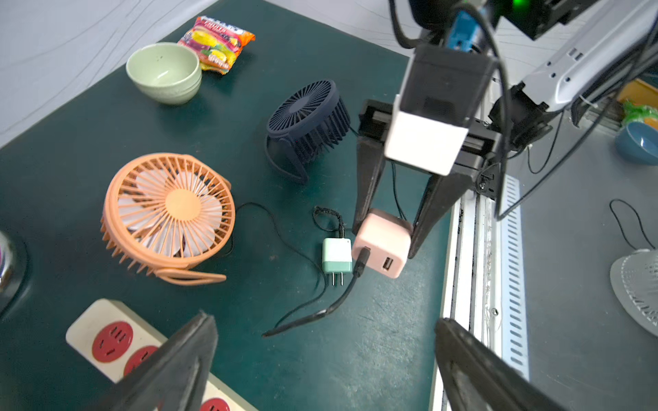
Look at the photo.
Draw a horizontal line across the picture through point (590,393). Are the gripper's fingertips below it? no
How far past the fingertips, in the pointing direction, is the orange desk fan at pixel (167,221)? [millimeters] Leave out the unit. 149
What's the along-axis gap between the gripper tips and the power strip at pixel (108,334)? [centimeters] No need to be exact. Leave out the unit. 10
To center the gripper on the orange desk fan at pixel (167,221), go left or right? left
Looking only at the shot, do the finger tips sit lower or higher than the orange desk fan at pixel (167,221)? lower
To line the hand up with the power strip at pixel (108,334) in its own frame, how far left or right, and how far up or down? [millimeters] left by 235; down by 147
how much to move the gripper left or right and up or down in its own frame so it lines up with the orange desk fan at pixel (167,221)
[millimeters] left by 170; down by 44
